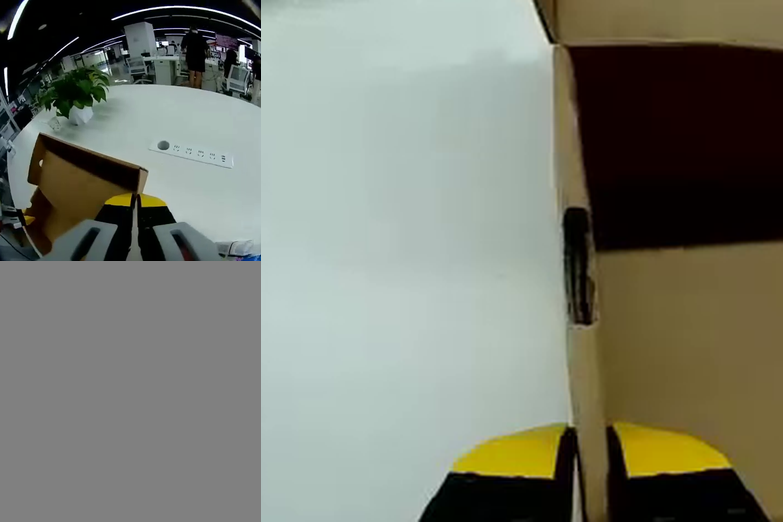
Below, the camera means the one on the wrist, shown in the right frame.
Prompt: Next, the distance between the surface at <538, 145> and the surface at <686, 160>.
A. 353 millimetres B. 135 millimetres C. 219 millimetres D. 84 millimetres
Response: D

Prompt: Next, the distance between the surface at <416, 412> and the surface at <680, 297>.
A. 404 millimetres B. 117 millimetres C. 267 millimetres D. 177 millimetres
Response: B

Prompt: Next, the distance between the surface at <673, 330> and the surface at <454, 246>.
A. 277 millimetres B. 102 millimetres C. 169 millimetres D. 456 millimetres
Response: B

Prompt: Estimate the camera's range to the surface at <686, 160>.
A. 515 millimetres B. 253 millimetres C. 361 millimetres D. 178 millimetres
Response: D

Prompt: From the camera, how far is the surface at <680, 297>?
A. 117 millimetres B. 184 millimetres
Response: B

